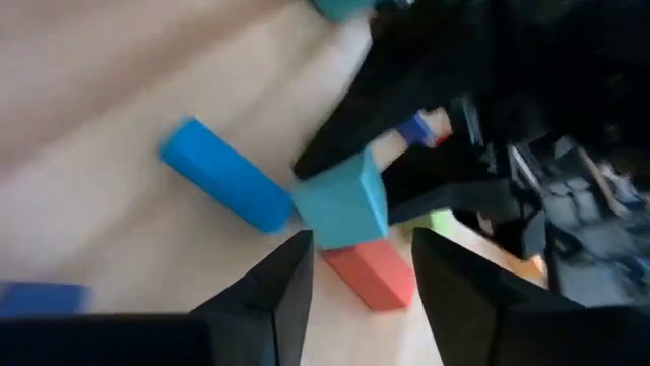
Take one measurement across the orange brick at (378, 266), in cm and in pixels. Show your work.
True size ~ 3.9 cm
Edge pixels: (354, 289), (395, 251)
Size in pixels = sqrt((395 - 354)**2 + (289 - 251)**2) = 56 px
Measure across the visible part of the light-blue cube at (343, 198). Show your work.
True size ~ 3.2 cm
Edge pixels: (329, 170), (364, 241)
Size in pixels = sqrt((364 - 329)**2 + (241 - 170)**2) = 79 px
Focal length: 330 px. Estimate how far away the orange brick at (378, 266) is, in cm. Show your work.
Depth = focal length * true size / size in pixels = 330 * 3.9 / 56 = 23.0 cm
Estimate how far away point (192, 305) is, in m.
0.156
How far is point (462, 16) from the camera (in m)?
0.105
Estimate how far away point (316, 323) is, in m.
0.201
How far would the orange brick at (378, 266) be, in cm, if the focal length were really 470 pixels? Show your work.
Depth = focal length * true size / size in pixels = 470 * 3.9 / 56 = 32.7 cm
